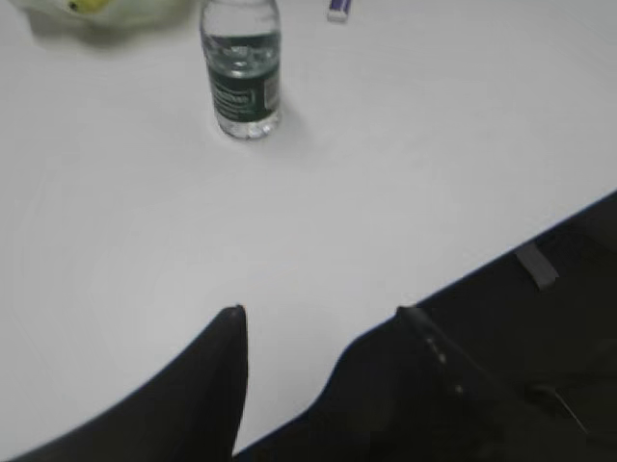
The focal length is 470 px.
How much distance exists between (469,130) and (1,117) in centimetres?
41.1

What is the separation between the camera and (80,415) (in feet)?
0.995

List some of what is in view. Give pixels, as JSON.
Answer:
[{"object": "eraser", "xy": [337, 11]}, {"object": "water bottle", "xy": [242, 72]}]

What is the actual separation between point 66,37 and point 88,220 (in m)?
0.211

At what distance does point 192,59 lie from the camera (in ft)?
1.499

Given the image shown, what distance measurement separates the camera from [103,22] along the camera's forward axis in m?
0.464

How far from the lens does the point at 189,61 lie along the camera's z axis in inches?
17.93

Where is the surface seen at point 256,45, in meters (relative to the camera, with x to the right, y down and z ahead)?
(-0.035, -0.114, 0.324)

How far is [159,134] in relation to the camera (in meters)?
0.411

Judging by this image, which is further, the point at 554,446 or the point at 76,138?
the point at 76,138

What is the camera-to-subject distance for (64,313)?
0.333 metres

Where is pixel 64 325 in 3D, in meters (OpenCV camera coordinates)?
(-0.168, 0.077, 0.329)

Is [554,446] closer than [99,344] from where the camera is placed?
Yes

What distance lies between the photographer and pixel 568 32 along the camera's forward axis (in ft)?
1.638

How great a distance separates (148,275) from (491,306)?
897 mm

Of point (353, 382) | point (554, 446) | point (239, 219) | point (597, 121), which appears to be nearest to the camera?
point (554, 446)

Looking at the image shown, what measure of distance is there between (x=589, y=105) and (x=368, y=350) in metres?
0.321

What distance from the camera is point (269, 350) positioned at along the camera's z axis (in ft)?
1.076
